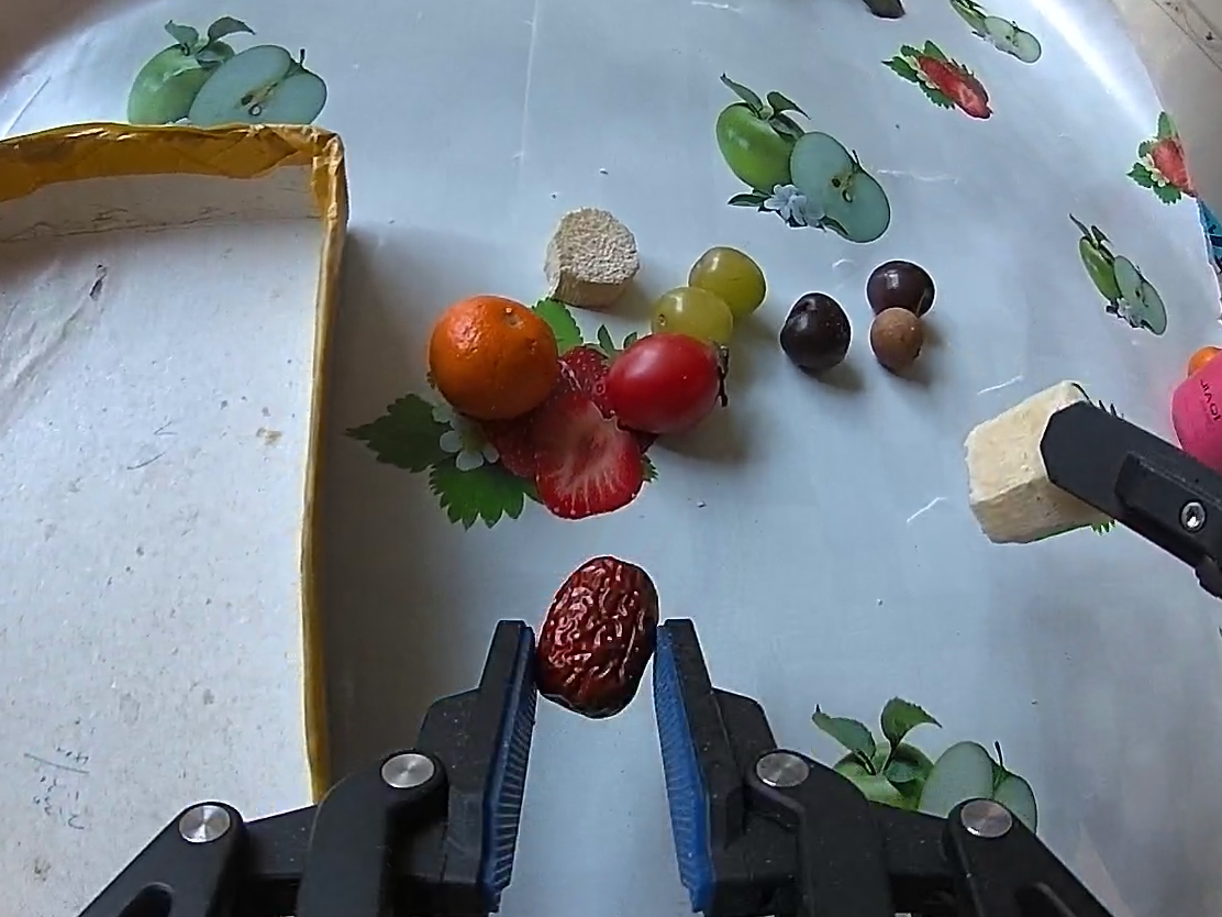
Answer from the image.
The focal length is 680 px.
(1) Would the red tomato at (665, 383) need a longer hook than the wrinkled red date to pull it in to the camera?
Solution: yes
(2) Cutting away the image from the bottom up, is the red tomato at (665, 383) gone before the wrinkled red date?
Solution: no
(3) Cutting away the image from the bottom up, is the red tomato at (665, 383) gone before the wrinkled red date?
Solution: no
